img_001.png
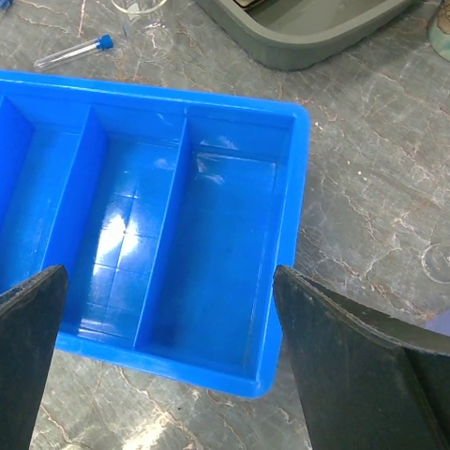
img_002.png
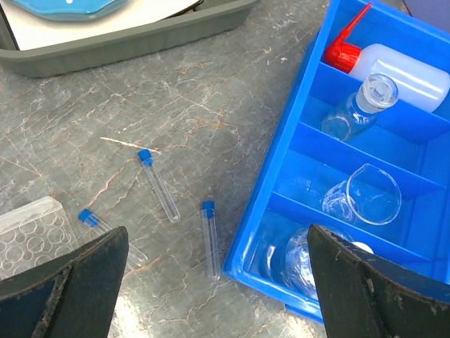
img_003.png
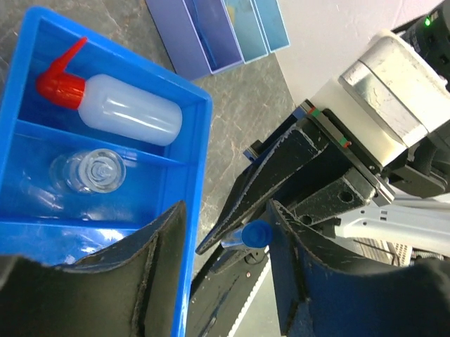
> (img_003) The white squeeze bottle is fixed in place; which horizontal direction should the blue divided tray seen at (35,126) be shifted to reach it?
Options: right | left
right
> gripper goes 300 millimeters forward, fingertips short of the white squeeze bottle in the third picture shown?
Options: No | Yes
No
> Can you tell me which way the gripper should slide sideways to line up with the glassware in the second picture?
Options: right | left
right
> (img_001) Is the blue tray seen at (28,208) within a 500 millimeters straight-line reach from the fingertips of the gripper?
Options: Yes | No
Yes
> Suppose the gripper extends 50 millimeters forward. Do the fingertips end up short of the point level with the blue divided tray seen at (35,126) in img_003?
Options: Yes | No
Yes
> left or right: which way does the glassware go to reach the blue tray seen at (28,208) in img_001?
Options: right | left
left
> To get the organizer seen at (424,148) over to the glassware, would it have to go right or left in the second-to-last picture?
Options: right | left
left
